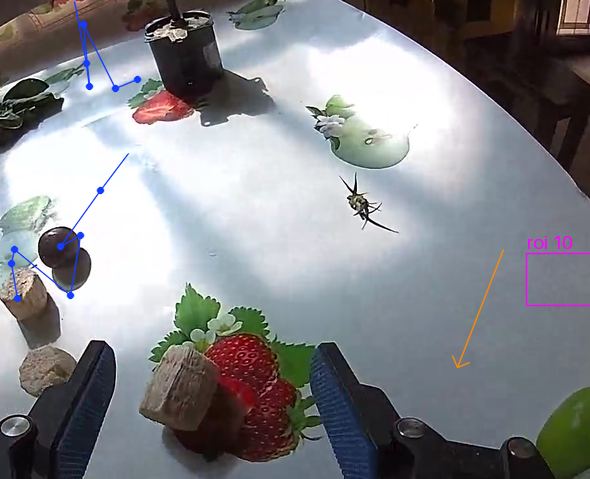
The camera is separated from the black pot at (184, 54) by 29 cm.
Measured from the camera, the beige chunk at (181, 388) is 14 cm away.
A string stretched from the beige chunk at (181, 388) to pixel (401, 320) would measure 10 cm.
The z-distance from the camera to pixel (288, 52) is 34 cm.
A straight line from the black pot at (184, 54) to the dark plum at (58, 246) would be 19 cm long.
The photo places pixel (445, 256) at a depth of 20 cm.
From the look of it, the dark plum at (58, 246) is 20 cm from the camera.
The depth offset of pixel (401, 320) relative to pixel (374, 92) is -9 cm.
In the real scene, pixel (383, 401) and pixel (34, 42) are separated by 63 cm, point to point.
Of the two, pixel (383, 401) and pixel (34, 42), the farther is pixel (34, 42).
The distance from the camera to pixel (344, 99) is 28 cm.
